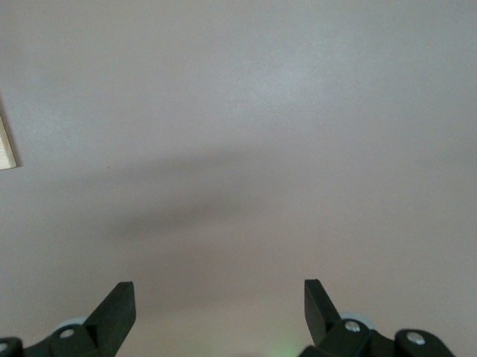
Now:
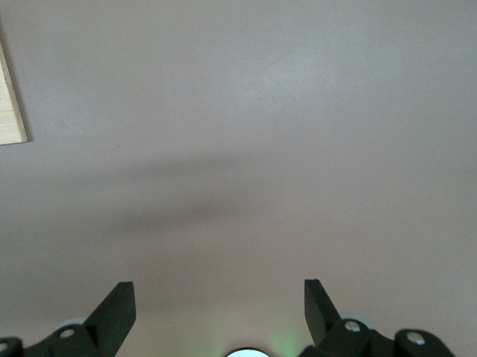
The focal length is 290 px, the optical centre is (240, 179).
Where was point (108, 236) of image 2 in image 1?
[102, 257]
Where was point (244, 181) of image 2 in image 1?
[235, 197]
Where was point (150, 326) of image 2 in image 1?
[148, 345]
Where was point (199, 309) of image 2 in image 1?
[196, 326]
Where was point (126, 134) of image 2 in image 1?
[115, 156]
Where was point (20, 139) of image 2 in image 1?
[9, 165]
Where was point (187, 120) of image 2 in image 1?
[175, 139]
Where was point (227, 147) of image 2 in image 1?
[217, 164]
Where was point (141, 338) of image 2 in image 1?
out of view
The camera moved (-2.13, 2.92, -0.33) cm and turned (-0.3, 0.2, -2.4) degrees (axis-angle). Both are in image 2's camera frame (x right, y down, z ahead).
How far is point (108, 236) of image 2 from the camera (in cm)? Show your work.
Match in image 1: (102, 257)
Lens distortion: small
With the camera's turn undone = (102, 257) rotated by (0.3, -0.2, 2.4) degrees = (98, 250)
Disparity in y = 250 - 236 = 14 px
Pixels from centre = 250 - 179 = 71 px
Depth = (focal length × move down - pixels from centre × move ahead) / disparity = (290 × 2.92 - 71 × (-0.33)) / 14 = (846.8 - (-23.43)) / 14 = 870.23 / 14 = 62.2 cm
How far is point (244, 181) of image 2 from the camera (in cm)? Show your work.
Match in image 1: (235, 197)
Lens distortion: small
With the camera's turn undone = (235, 197) rotated by (0.3, -0.2, 2.4) degrees = (233, 195)
Disparity in y = 195 - 181 = 14 px
Pixels from centre = 195 - 179 = 16 px
Depth = (focal length × move down - pixels from centre × move ahead) / disparity = (290 × 2.92 - 16 × (-0.33)) / 14 = (846.8 - (-5.28)) / 14 = 852.08 / 14 = 60.9 cm
